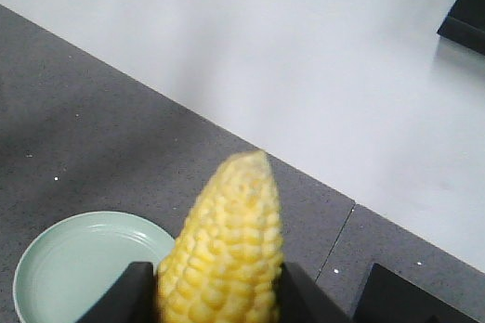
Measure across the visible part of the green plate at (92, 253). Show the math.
Actual size ~ 18.6 cm
Endpoints: (14, 309), (143, 218)
Apparent size = sqrt((143 - 14)**2 + (309 - 218)**2) = 158 px
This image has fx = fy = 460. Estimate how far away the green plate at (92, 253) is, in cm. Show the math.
Distance = focal length * actual size / apparent size = 460 * 18.6 / 158 = 54.2 cm
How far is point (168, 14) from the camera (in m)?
0.750
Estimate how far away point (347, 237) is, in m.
0.699
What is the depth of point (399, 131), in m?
0.659
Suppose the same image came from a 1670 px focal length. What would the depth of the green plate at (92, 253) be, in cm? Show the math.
Distance = focal length * actual size / apparent size = 1670 * 18.6 / 158 = 196.6 cm
